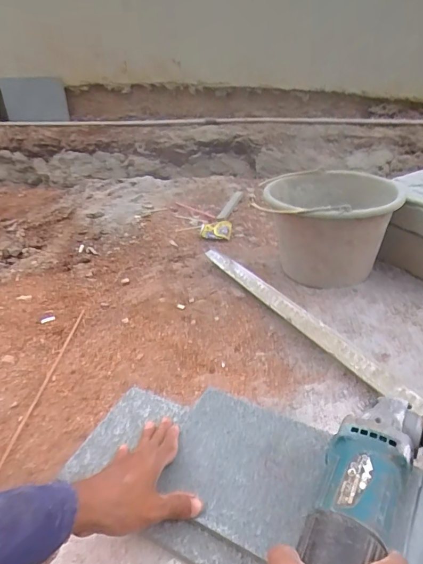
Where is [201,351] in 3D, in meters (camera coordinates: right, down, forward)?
(-0.020, 0.132, 0.757)

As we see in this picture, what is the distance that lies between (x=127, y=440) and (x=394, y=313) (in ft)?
1.823

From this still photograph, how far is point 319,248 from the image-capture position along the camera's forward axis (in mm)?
828

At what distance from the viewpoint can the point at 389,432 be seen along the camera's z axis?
1.164ft

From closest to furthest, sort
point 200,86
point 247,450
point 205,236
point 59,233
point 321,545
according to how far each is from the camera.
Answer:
point 321,545
point 247,450
point 205,236
point 59,233
point 200,86

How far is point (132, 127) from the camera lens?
8.697 feet

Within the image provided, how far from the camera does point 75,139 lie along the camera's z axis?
2543 millimetres

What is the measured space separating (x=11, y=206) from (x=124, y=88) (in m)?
1.080

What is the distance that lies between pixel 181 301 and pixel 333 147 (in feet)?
5.192

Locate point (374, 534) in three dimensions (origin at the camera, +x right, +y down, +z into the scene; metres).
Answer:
(0.120, 0.187, 0.296)

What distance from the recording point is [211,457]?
1.490ft

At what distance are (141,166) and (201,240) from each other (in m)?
1.467

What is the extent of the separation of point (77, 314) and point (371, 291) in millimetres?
664

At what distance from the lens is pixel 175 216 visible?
4.574ft

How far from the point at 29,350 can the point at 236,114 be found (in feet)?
6.735

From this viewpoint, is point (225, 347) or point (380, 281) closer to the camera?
point (225, 347)

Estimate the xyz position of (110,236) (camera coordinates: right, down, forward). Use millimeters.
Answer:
(-330, -149, 1309)

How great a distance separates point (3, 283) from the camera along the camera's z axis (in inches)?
43.17

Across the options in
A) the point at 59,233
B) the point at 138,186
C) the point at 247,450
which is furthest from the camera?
the point at 138,186

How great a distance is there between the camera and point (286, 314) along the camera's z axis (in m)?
0.758

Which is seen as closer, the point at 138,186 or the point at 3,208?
the point at 138,186

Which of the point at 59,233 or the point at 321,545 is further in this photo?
the point at 59,233

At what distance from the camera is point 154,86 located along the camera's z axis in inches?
92.55
